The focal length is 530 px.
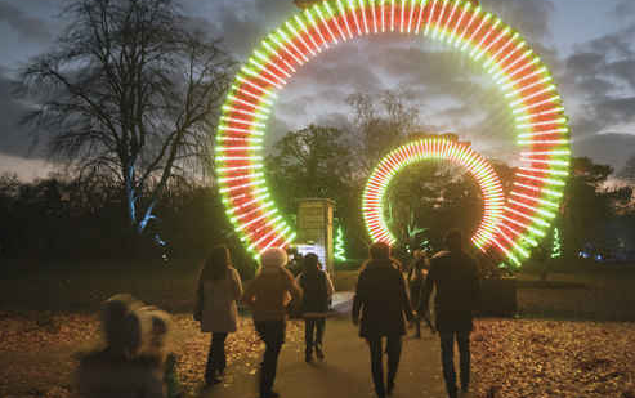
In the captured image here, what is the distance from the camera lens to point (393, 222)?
127ft

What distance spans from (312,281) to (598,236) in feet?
234

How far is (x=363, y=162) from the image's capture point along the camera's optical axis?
44.0 meters

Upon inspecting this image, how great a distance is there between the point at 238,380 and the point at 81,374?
496 cm

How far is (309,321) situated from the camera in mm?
8445

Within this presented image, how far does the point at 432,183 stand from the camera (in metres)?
50.6

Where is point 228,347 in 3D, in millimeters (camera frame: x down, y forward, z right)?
(2767, 9936, -1649)

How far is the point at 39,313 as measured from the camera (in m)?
15.1

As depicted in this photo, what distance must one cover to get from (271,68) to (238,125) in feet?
3.74

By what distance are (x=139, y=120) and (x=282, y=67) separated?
66.8 ft

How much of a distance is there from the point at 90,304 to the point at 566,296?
1683cm

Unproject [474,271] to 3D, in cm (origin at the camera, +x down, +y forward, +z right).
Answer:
(91, 656, 198)

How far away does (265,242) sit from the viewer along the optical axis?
9377mm

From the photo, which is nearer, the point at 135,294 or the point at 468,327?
the point at 468,327

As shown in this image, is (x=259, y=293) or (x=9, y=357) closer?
(x=259, y=293)

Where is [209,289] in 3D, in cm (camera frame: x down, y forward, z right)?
(122, 720, -145)

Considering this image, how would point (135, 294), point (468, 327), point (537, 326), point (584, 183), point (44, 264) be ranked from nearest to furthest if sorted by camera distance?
point (468, 327) < point (537, 326) < point (135, 294) < point (44, 264) < point (584, 183)

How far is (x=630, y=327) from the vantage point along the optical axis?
12.2m

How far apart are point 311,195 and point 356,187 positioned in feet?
13.6

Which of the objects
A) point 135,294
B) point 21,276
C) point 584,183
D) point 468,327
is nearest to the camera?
point 468,327

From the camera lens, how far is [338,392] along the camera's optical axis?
6736mm

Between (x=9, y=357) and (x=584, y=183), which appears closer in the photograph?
(x=9, y=357)

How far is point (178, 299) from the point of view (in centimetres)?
1875
